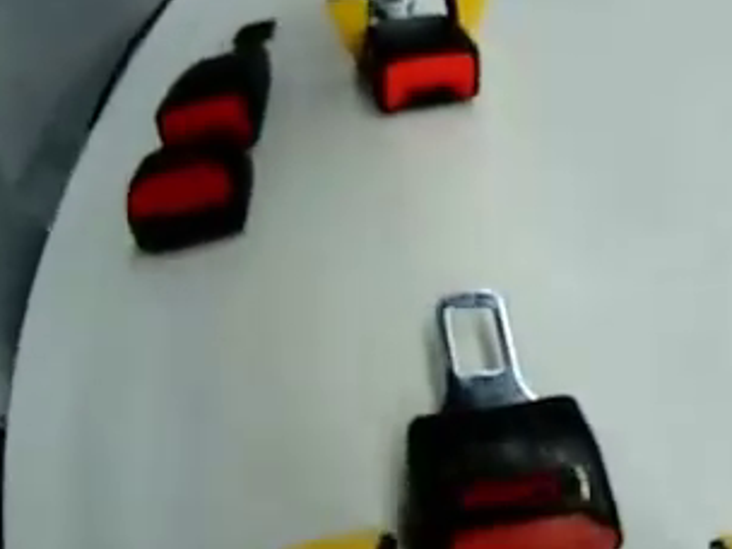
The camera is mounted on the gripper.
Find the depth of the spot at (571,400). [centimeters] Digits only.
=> 12.2
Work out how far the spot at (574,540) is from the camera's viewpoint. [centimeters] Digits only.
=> 9.8
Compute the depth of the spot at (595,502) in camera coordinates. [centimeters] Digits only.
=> 10.0
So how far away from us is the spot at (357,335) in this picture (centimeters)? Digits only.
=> 17.0
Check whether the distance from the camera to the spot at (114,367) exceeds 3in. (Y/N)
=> Y
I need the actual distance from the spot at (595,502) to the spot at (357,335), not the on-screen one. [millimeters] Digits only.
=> 94
